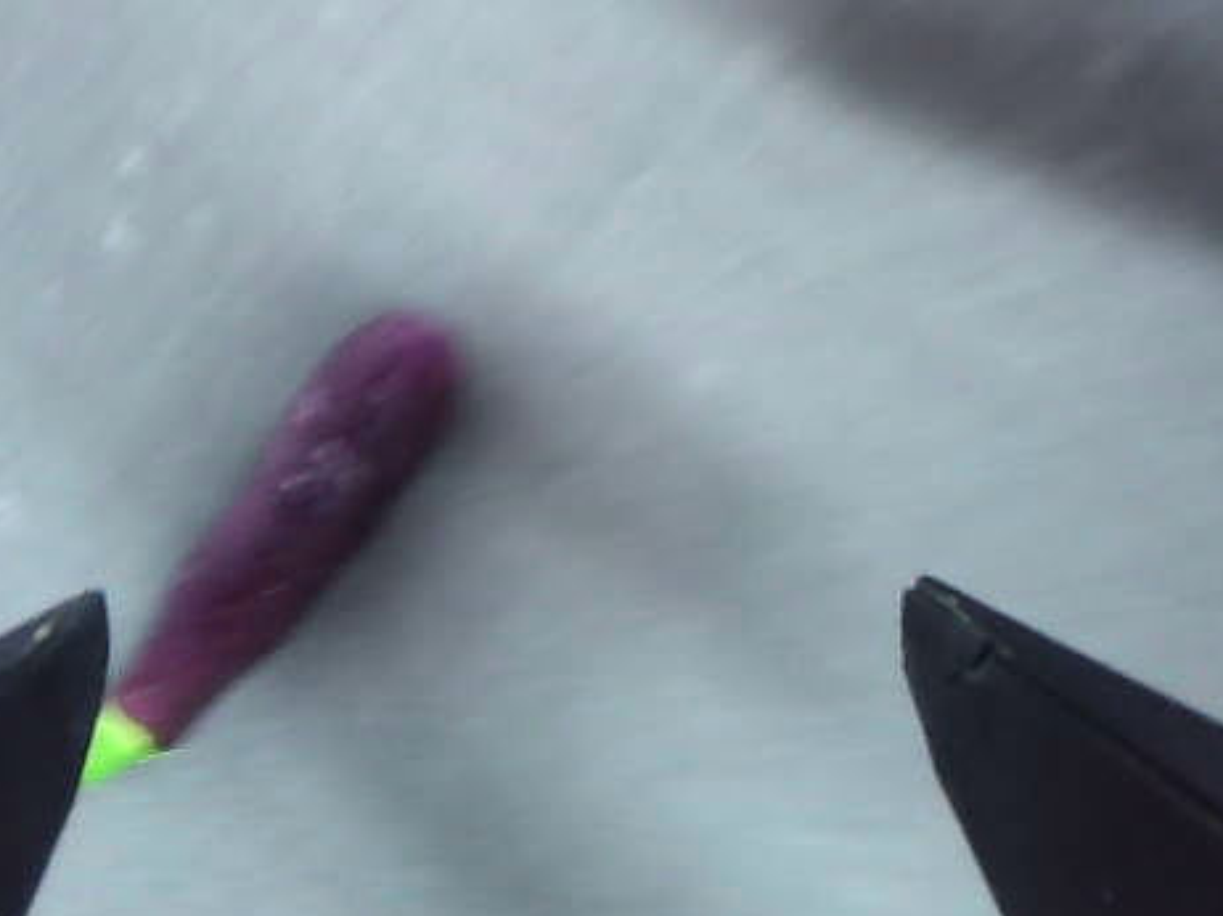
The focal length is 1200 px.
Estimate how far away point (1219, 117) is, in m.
0.349
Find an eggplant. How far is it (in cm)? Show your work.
Position in the image: (289, 522)
Edges: (218, 518), (319, 592)
Size in pixels = √((319 - 218)² + (592 - 518)²) = 125 px
Physical size ≈ 3.6 cm
Depth = focal length × physical size / size in pixels = 1200 × 3.6 / 125 = 34.6 cm
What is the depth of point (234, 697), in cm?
36.7
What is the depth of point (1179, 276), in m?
0.337
